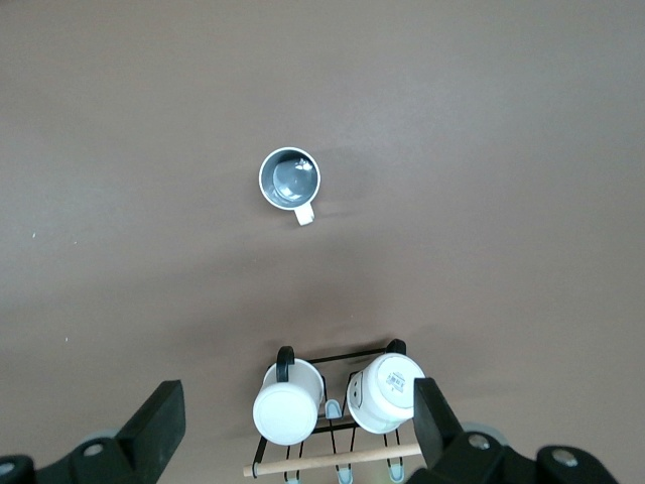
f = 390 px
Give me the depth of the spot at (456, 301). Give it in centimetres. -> 63.6 cm from the camera.
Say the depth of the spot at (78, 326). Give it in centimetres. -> Maybe 66.9 cm.
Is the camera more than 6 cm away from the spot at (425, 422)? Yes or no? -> yes
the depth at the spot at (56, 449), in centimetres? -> Roughly 71.3 cm.
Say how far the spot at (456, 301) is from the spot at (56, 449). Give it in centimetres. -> About 76.7 cm apart.
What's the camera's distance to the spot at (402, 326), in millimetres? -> Depth: 646 mm.
